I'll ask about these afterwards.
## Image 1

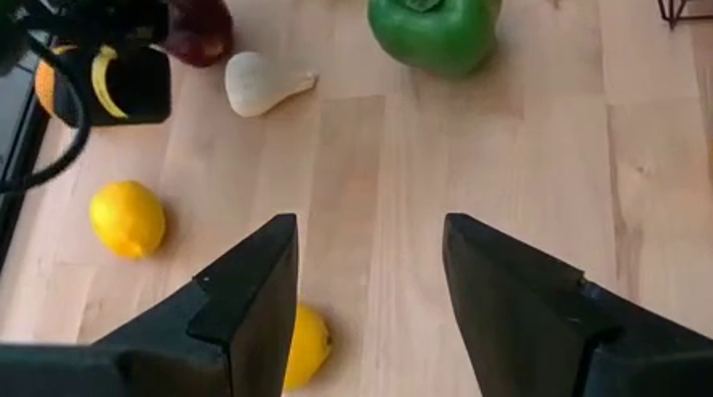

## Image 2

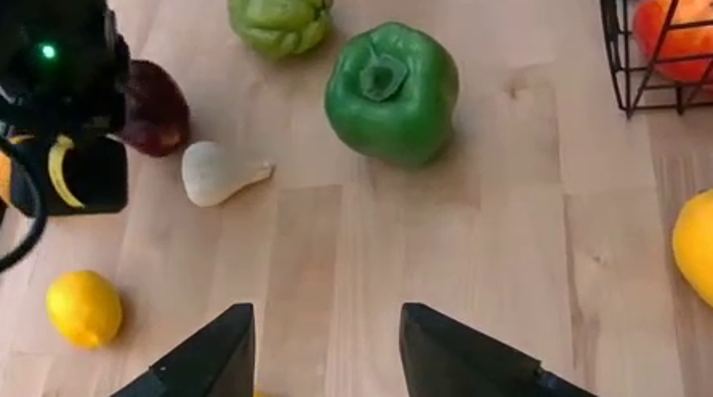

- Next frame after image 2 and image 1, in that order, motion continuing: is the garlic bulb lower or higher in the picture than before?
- Higher
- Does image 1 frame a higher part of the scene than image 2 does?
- No
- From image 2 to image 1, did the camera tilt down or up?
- Down
